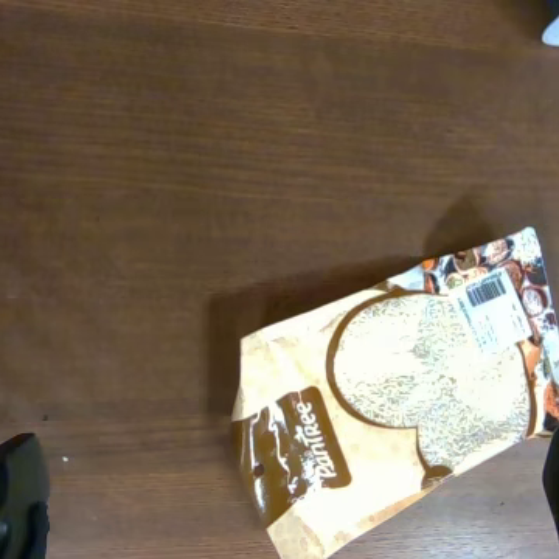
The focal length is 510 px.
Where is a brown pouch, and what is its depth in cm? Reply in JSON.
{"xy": [402, 381], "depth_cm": 32.6}
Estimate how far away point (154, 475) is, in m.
0.321
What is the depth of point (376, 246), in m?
0.336
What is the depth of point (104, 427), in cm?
31.5
